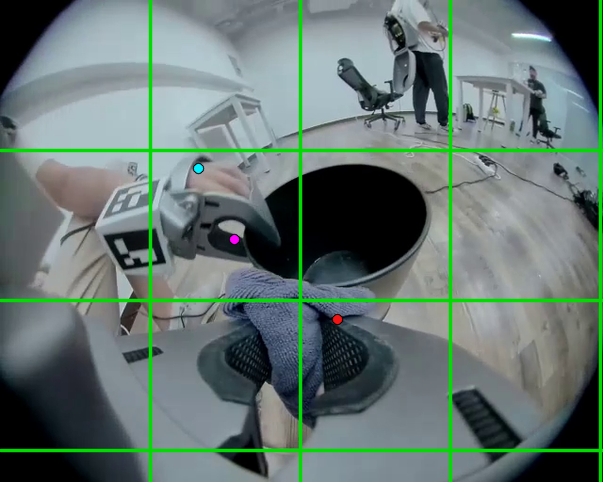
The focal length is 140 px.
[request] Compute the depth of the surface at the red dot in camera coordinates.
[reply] It's 7.7 cm away.
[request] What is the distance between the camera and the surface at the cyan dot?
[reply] Maybe 13.1 cm.
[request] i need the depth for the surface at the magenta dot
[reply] It's 19.7 cm away.
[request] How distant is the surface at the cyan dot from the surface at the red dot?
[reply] Straight line: 19.5 cm.
